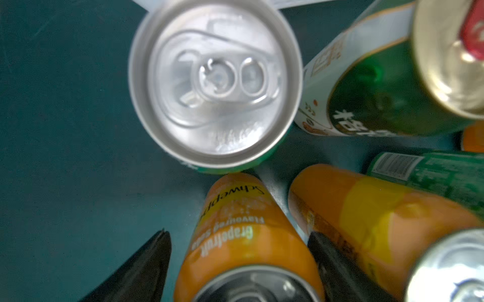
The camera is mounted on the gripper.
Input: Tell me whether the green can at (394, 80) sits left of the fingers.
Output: no
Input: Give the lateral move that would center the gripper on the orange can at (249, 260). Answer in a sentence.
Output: With respect to the gripper tips, the lateral displacement of the orange can at (249, 260) is 0.004 m right.
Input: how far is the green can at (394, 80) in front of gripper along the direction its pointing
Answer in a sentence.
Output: The forward offset of the green can at (394, 80) from the gripper's fingertips along the gripper's pointing direction is 0.006 m.
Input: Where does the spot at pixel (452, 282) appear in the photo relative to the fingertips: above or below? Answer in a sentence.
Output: The spot at pixel (452, 282) appears below the fingertips in the photo.
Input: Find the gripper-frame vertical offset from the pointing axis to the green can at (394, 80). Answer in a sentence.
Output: In the gripper's frame, the green can at (394, 80) sits relative to its pointing line, up or down, at 0.080 m up.
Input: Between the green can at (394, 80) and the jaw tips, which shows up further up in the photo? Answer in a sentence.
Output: The green can at (394, 80) is further up in the photo.
